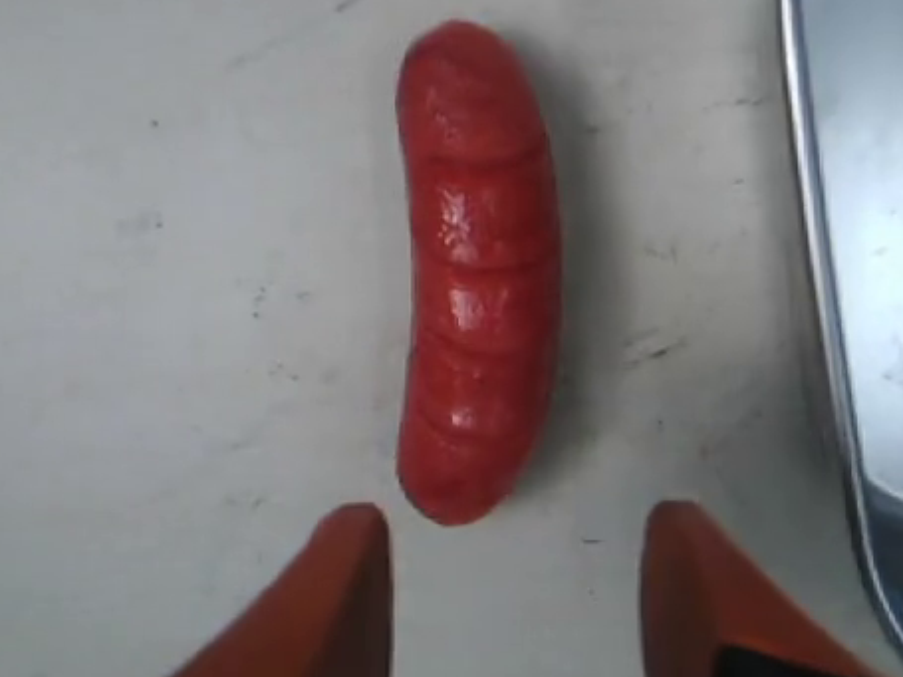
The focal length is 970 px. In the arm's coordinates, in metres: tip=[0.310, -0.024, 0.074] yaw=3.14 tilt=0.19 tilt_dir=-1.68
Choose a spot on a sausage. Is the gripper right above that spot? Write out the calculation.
Sausage: at (471, 122)
Where the gripper would land: (507, 442)
Offset right in the picture ≈ -0.006 m
Offset up in the picture ≈ 0.057 m
Picture right, in the arm's axes = (cos(yaw), sin(yaw)) = (cos(3.14), sin(3.14)) = (-1.000, 0.002)
Picture up, in the arm's axes = (-sin(yaw), cos(yaw)) = (-0.002, -1.000)
Move = offset right × picture right + offset up × picture up = -0.006 × (-1.000, 0.002) + 0.057 × (-0.002, -1.000) = (0.006, -0.057) m
Target = tip + move = (0.310, -0.024) + (0.006, -0.057) = (0.316, -0.081) m
Distance to move = √(0.006² + (-0.057)²) = 0.057 m
Lined up (within 0.02 m)? 0.057 ≥ 0.02, so no
